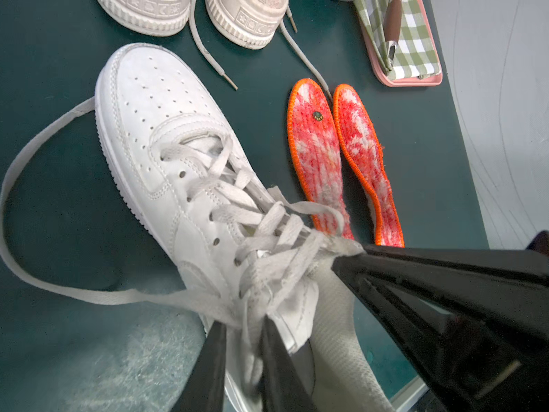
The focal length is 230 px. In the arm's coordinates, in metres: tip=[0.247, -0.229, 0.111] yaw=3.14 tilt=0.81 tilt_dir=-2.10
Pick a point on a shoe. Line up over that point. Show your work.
Shoe: at (160, 18)
Where the gripper would land: (244, 335)
Error right in the picture ≈ -0.035 m
Error up in the picture ≈ 0.200 m
Picture right, in the arm's axes = (cos(yaw), sin(yaw)) = (cos(3.14), sin(3.14)) = (-1.000, 0.002)
Picture up, in the arm's axes = (-sin(yaw), cos(yaw)) = (-0.002, -1.000)
Move = error right × picture right + error up × picture up = -0.035 × (-1.000, 0.002) + 0.200 × (-0.002, -1.000) = (0.035, -0.200) m
New position = tip + move = (0.247, -0.229) + (0.035, -0.200) = (0.282, -0.429) m
Distance to move = √(0.035² + (-0.200)²) = 0.203 m
Lined up to begin with (within 0.02 m)? 0.203 ≥ 0.02, so no
